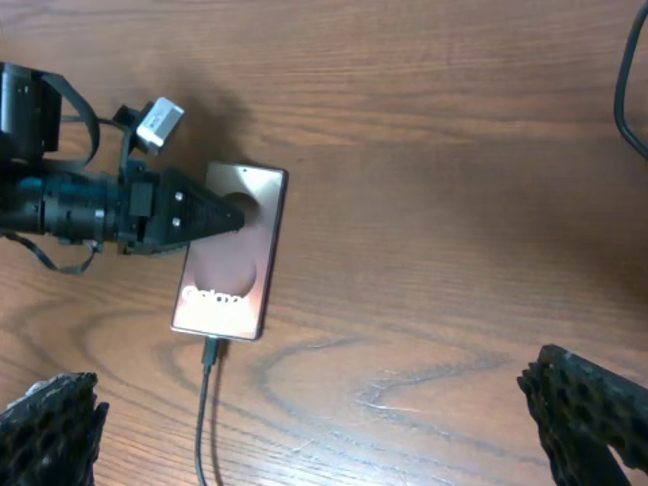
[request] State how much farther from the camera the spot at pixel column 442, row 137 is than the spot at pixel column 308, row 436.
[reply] roughly 0.052 meters
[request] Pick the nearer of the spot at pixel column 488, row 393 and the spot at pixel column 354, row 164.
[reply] the spot at pixel column 488, row 393
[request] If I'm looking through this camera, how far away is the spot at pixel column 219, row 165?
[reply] roughly 0.443 meters
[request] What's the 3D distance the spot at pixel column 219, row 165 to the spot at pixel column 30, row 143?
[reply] roughly 0.181 meters
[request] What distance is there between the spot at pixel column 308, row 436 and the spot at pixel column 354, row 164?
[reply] roughly 0.240 meters
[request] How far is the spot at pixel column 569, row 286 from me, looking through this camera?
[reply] roughly 0.333 meters
